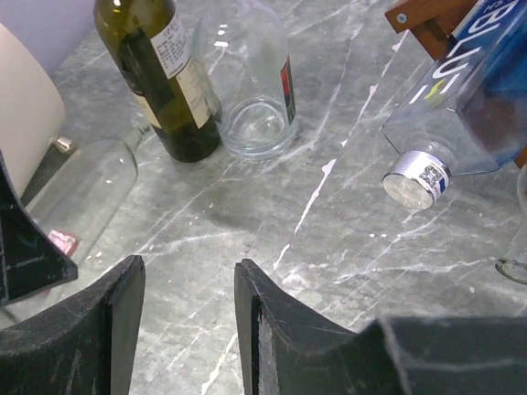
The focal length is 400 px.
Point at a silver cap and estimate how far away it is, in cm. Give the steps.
Pixel: (416, 178)
Opposite edges: (399, 202), (435, 157)
Size in the image = √((435 − 399)² + (202 − 157)²) = 58 px
Actual size ≈ 3.5 cm
Distance from the camera = focal length × actual size / size in the image = 400 × 3.5 / 58 = 24.1 cm
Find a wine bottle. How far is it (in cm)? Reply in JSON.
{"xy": [142, 31], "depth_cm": 34.0}
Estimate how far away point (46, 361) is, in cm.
6.0
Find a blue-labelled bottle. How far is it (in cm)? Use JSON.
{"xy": [467, 116], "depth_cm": 22.8}
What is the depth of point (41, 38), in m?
0.662
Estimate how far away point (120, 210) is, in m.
0.492
